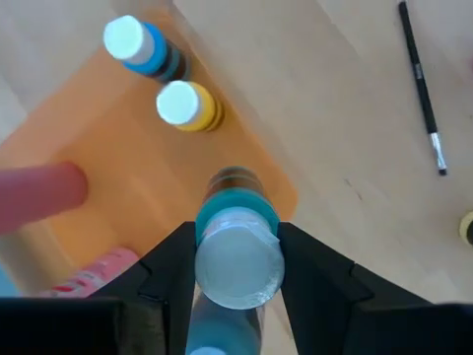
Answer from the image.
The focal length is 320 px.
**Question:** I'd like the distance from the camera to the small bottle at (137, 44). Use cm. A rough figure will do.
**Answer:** About 20 cm.

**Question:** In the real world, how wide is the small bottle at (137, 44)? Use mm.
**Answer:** About 32 mm, judging by the image.

